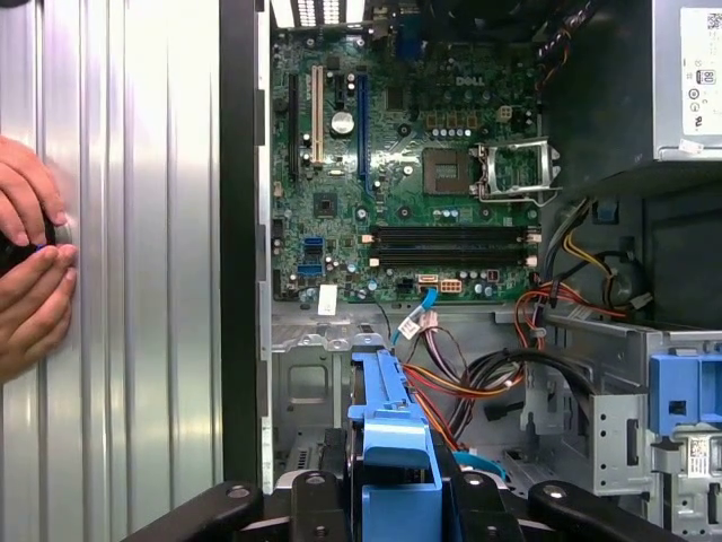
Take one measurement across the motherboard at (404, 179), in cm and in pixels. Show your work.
Physical size ≈ 23.2 cm
Edge pixels: (404, 301), (406, 41)
Apparent size = sqrt((406 - 404)^2 + (301 - 41)^2) = 260 px
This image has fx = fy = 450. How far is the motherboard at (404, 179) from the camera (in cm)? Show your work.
Distance = focal length * physical size / apparent size = 450 * 23.2 / 260 = 40.2 cm
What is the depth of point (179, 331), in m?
0.414
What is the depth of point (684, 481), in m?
0.269
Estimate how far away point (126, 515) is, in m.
0.412
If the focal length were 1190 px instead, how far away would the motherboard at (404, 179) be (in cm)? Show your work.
Distance = focal length * physical size / apparent size = 1190 * 23.2 / 260 = 106.2 cm
